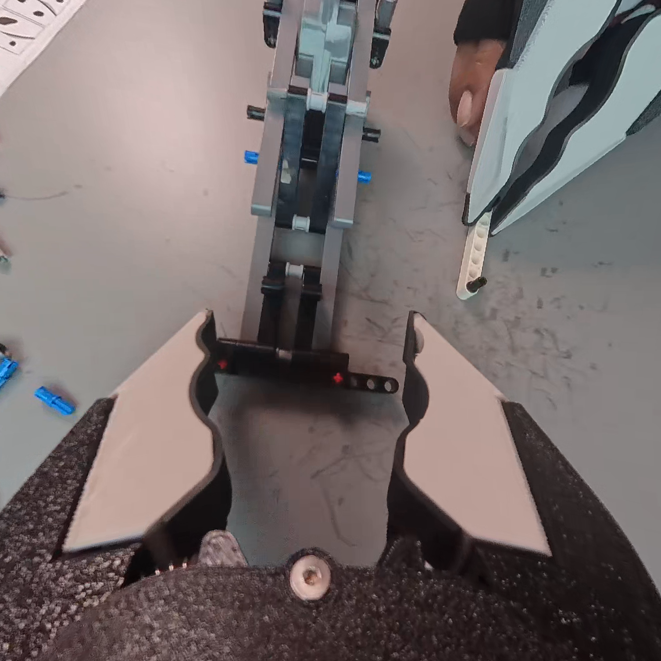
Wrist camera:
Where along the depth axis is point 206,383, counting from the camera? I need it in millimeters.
99 millimeters
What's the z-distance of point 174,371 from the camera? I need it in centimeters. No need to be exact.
10 centimeters
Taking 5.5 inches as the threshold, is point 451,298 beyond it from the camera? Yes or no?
yes
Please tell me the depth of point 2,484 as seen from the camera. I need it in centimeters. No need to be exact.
13 centimeters
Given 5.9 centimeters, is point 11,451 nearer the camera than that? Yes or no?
no
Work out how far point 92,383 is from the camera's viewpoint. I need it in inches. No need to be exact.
6 inches
